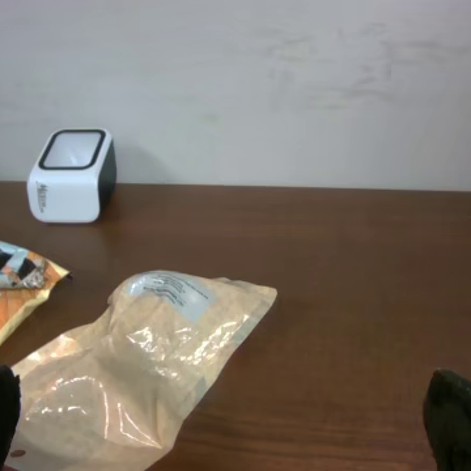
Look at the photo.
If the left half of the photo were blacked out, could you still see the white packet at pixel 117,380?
No
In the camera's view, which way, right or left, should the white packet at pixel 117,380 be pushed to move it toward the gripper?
Right
